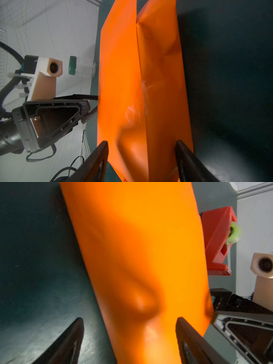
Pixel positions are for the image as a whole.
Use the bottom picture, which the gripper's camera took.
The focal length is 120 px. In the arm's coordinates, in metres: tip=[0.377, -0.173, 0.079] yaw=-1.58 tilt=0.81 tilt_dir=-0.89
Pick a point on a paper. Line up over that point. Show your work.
Paper: pixel (136, 236)
Spot straight below the gripper: (106, 312)
Gap right in the picture ≈ 0.002 m
Gap up in the picture ≈ 0.065 m
Picture right, in the arm's axes = (cos(yaw), sin(yaw)) = (cos(-1.58), sin(-1.58)) = (-0.009, -1.000)
Picture up, in the arm's axes = (-sin(yaw), cos(yaw)) = (1.000, -0.009)
Move = gap right × picture right + gap up × picture up = 0.002 × (-0.009, -1.000) + 0.065 × (1.000, -0.009) = (0.065, -0.003) m
Goal = tip + move = (0.377, -0.173) + (0.065, -0.003) = (0.442, -0.176) m
Length of the move = √(0.065² + (-0.003)²) = 0.065 m
Lined up already (within 0.02 m)? 0.065 ≥ 0.02, so no
